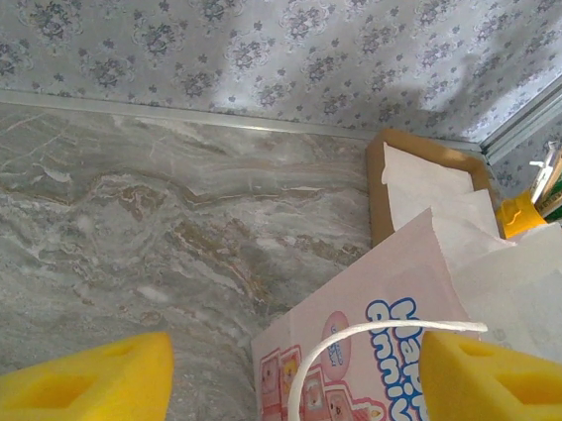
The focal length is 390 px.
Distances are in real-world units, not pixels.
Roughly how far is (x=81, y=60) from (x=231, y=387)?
431 mm

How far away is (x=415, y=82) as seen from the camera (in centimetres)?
65.0

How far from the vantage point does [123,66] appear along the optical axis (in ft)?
1.676

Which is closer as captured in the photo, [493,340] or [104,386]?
[104,386]

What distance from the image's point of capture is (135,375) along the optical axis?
74 millimetres

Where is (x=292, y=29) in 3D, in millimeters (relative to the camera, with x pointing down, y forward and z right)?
(-240, 511, 16)

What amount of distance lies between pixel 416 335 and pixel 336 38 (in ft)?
1.494

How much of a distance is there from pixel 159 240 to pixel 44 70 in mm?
265

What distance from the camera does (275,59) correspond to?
1.803 feet

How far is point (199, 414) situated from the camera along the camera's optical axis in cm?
38.2

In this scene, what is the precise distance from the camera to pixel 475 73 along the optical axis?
66.0 cm

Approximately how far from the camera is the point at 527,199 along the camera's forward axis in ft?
1.904

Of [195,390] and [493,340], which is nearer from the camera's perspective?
[493,340]

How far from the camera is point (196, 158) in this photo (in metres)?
0.537

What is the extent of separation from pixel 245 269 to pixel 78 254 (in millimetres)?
185

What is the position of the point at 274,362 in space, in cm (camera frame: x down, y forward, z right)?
(14.3, 36.7, -0.6)

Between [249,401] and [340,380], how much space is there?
19.0cm

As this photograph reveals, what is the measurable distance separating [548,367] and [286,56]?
0.542 meters

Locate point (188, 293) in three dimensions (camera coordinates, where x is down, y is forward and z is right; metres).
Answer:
(0.093, 0.439, -0.103)

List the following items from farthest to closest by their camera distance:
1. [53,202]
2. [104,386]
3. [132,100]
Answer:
[132,100] > [53,202] > [104,386]

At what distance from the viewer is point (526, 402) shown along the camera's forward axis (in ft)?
0.229

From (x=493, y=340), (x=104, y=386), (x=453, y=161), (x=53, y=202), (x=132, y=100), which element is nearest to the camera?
(x=104, y=386)

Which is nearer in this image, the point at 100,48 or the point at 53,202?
the point at 53,202
